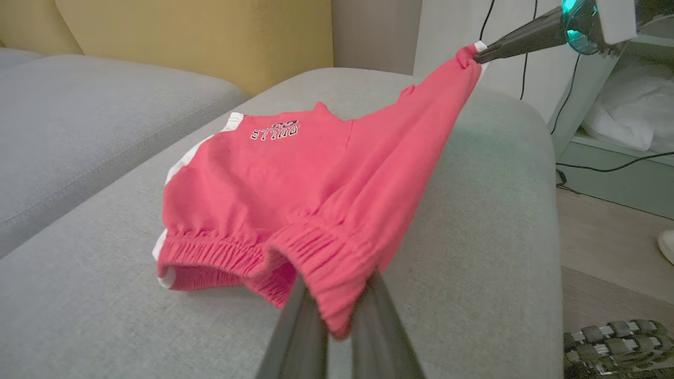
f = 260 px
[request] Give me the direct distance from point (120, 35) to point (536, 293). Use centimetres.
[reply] Somewhere around 126.1 cm.
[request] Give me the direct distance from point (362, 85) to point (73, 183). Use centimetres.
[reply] Somewhere around 50.0 cm.
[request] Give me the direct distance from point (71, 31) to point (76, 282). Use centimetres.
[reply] Somewhere around 142.8 cm.
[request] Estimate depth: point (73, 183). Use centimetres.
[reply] I'd estimate 38.6 cm.
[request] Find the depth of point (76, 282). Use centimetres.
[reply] Roughly 20.0 cm from the viewpoint.
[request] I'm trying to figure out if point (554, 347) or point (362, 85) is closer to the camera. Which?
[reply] Point (554, 347) is in front.
